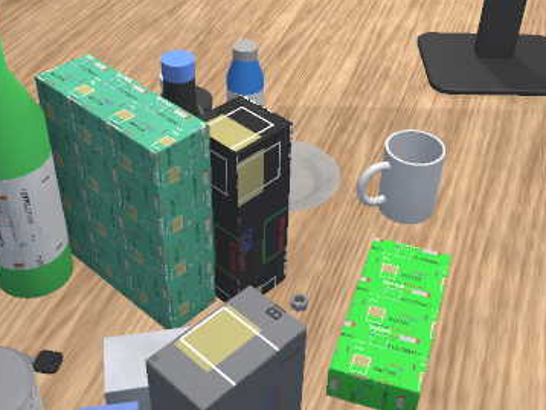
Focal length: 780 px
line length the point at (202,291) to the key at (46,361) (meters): 0.154
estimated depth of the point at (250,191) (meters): 0.688
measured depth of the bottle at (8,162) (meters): 0.680
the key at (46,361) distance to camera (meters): 0.724
